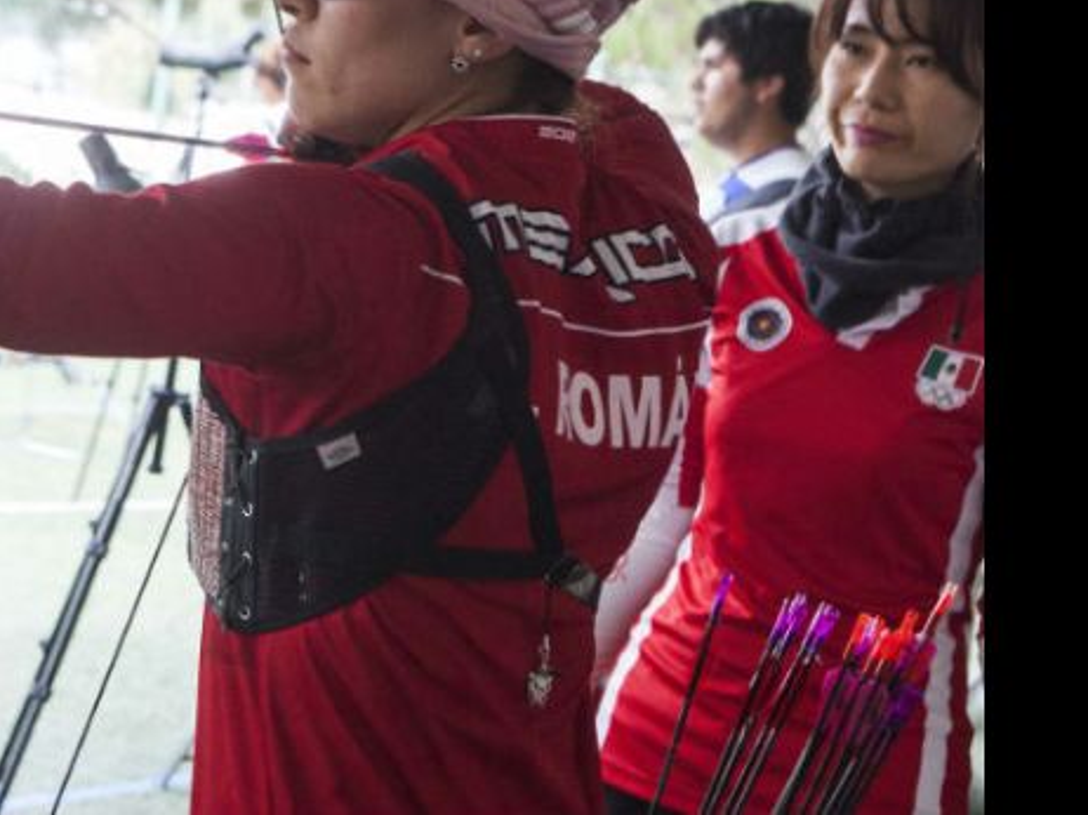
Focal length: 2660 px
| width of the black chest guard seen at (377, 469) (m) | 0.28 |
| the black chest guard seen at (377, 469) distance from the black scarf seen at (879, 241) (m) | 1.07 |
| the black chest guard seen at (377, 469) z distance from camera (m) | 1.83 |
